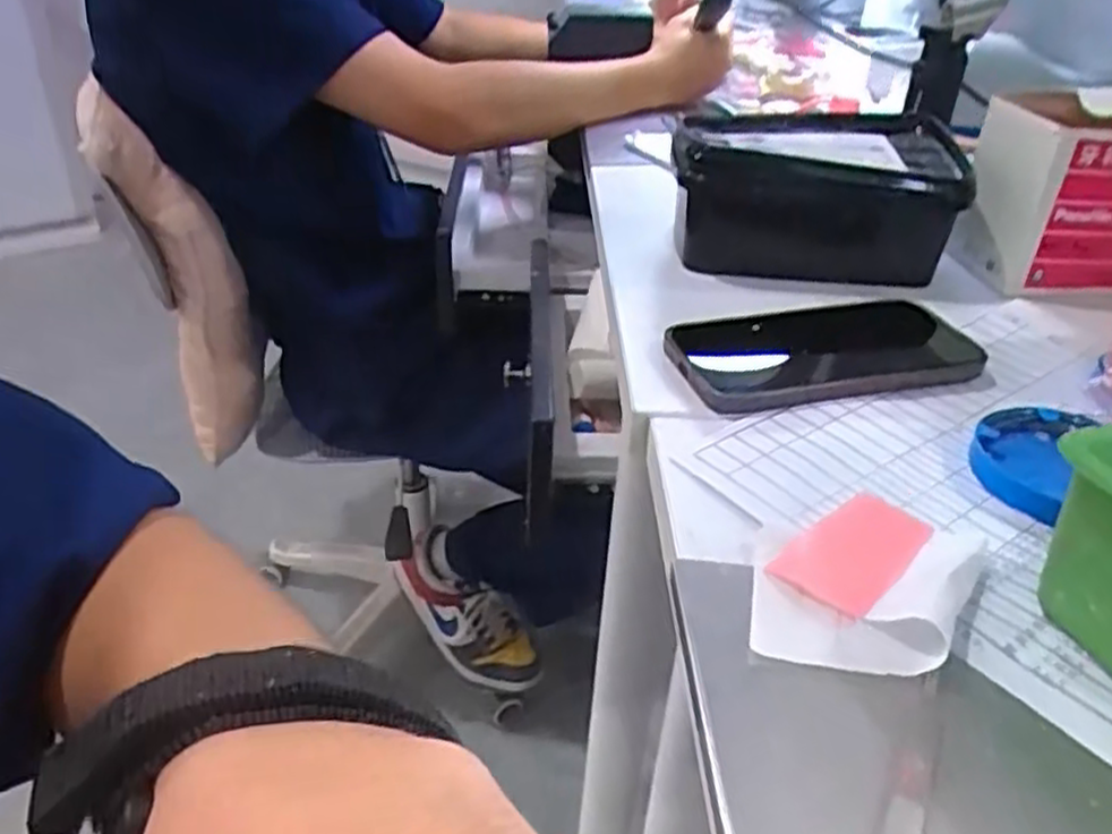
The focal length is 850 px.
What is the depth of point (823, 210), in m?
0.545
